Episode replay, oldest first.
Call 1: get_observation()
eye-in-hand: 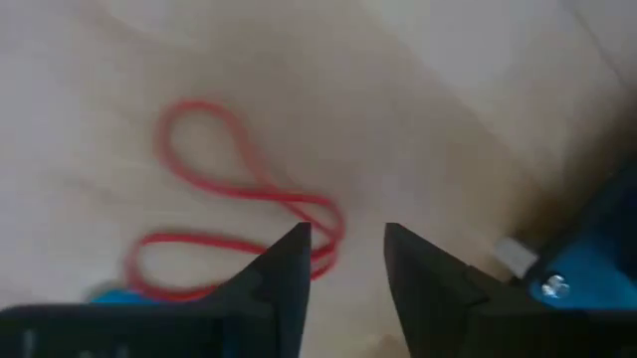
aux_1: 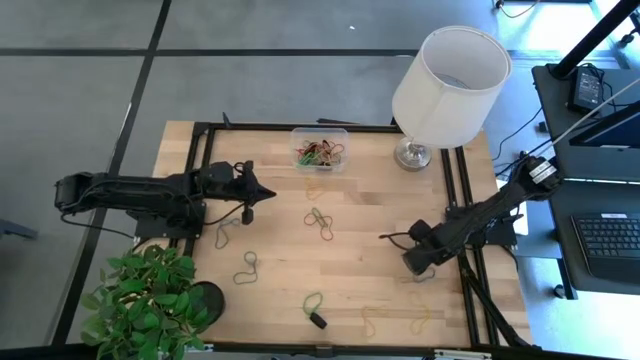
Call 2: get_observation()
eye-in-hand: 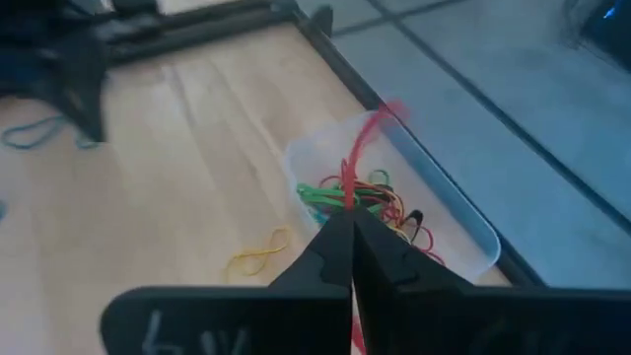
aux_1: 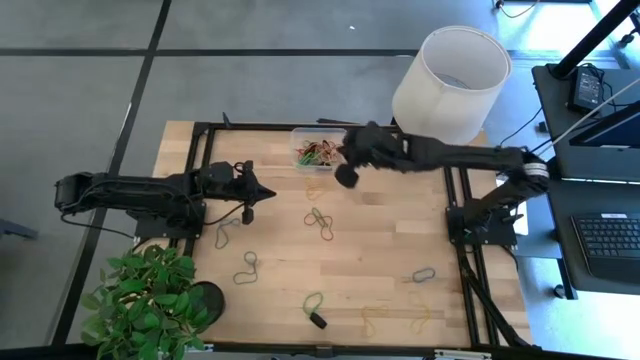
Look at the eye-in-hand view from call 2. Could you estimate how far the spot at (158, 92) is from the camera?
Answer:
The spot at (158, 92) sits 477 mm from the camera.
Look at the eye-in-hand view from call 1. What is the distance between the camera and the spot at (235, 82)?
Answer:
The distance between the lens and the spot at (235, 82) is 99 mm.
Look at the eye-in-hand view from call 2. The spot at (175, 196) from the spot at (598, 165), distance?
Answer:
The direct distance between the spot at (175, 196) and the spot at (598, 165) works out to 1953 mm.
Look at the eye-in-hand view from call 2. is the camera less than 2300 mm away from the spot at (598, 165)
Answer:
yes
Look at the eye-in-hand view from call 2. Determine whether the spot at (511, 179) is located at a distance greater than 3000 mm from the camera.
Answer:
no
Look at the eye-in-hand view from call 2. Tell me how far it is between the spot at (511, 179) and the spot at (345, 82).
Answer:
The distance separating the spot at (511, 179) and the spot at (345, 82) is roughly 1223 mm.
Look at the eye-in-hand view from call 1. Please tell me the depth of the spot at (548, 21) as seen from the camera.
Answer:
From where the picture was taken, the spot at (548, 21) is about 111 mm away.
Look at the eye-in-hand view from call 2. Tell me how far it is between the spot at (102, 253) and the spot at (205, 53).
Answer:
Straight-line distance, the spot at (102, 253) to the spot at (205, 53): 354 mm.
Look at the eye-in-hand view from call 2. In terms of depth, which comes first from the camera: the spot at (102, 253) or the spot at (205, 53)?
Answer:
Checking the spot at (102, 253) against the spot at (205, 53), the one with less depth is the spot at (102, 253).
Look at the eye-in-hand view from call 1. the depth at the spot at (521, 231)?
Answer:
The picture puts the spot at (521, 231) at a depth of 143 mm.
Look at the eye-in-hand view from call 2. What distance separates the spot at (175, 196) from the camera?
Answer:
Seen from the camera, the spot at (175, 196) lies at a depth of 384 mm.
